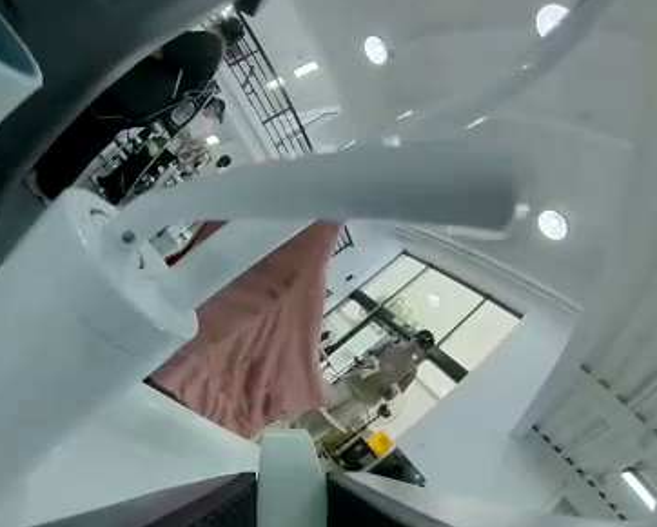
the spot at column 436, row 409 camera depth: 12.6 ft.
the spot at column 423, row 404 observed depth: 13.6 ft.
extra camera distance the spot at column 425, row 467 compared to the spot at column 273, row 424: 8.0 ft.
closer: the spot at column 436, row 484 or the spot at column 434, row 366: The spot at column 436, row 484.
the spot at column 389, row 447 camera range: 11.3 ft.
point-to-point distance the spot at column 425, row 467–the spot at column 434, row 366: 6.1 ft.
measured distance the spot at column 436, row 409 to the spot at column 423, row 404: 1.1 ft.
